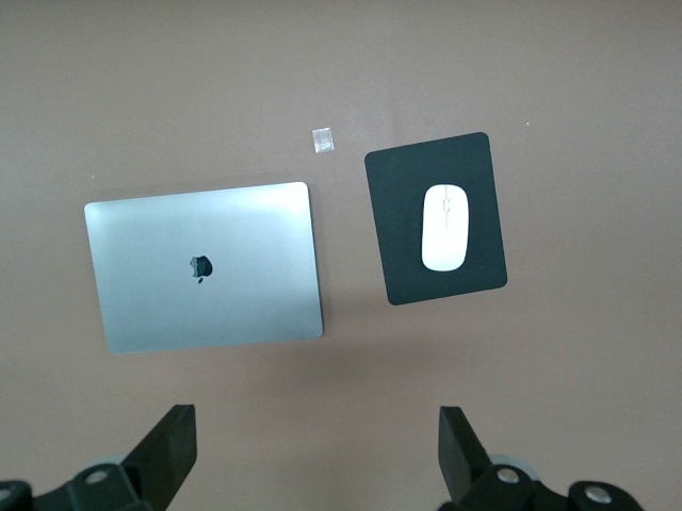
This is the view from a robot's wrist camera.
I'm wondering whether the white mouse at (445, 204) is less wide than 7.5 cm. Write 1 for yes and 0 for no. 1
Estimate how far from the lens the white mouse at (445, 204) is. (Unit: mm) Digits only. 542
